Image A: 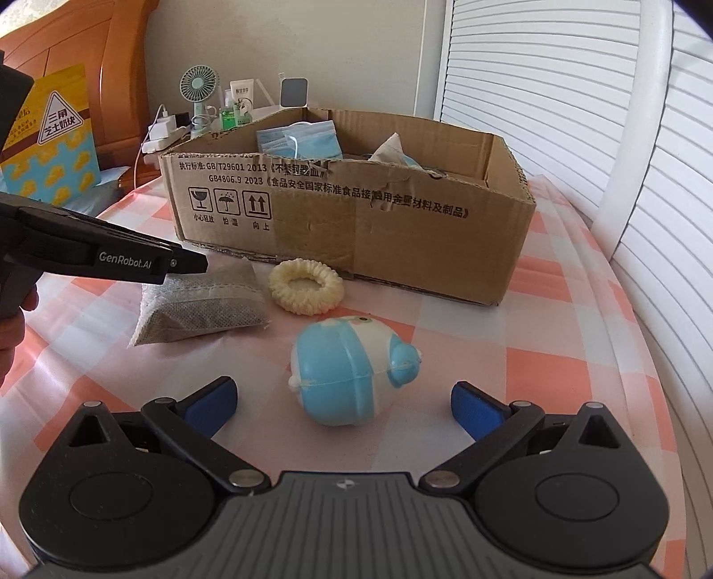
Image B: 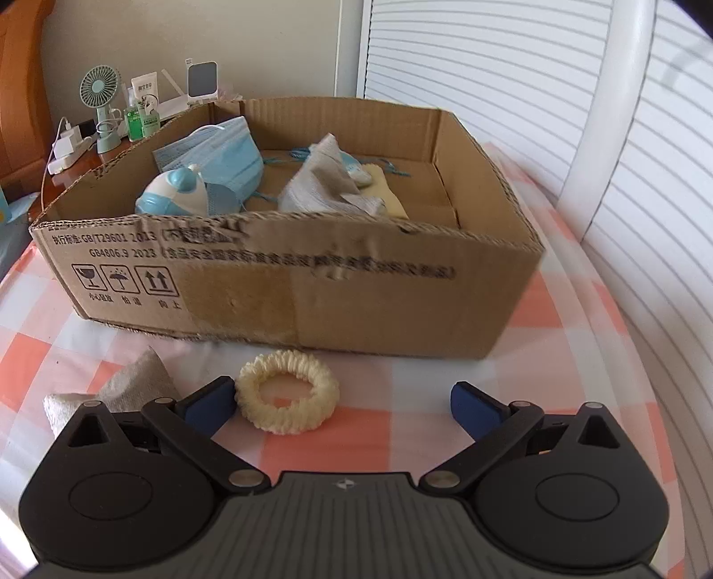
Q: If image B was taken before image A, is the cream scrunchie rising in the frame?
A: yes
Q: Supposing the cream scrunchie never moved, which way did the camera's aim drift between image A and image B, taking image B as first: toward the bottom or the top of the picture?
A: the bottom
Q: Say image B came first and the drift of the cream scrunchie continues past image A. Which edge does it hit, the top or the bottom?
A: the top
